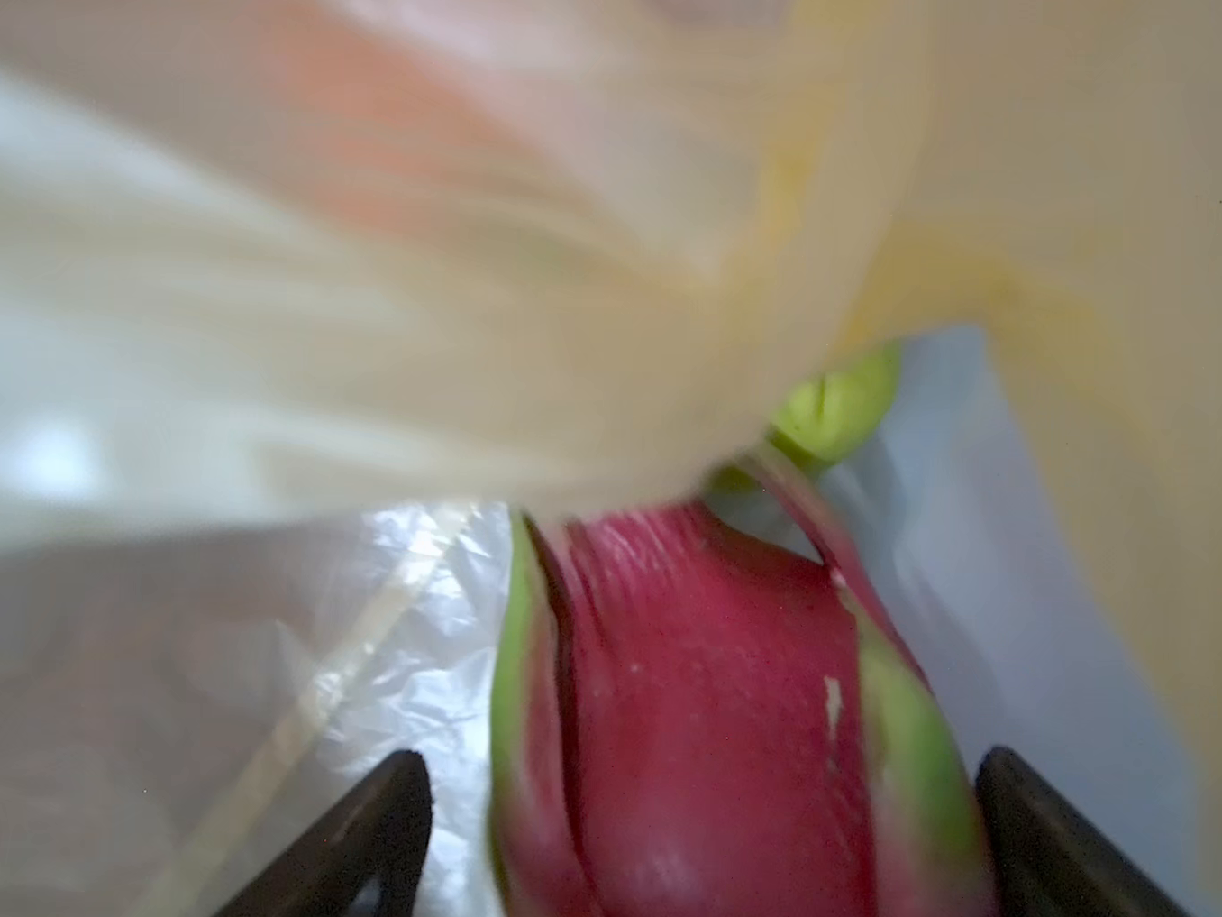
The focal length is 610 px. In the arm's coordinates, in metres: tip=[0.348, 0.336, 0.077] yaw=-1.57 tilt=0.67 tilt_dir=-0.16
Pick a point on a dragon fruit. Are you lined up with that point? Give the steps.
Dragon fruit: at (698, 705)
Where the gripper would land if lowered vertically: (704, 783)
Error right in the image: about -0.002 m
Error up in the image: about 0.012 m
Image right, in the arm's axes = (cos(yaw), sin(yaw)) = (cos(-1.57), sin(-1.57)) = (0.001, -1.000)
Image up, in the arm's axes = (-sin(yaw), cos(yaw)) = (1.000, 0.001)
Move = error right * image right + error up * image up = -0.002 * (0.001, -1.000) + 0.012 * (1.000, 0.001) = (0.012, 0.002) m
Goal = tip + move = (0.348, 0.336) + (0.012, 0.002) = (0.360, 0.338) m
Length of the move = sqrt(0.012^2 + 0.002^2) = 0.012 m
Lined up (within 0.02 m)? 0.012 < 0.02, so yes
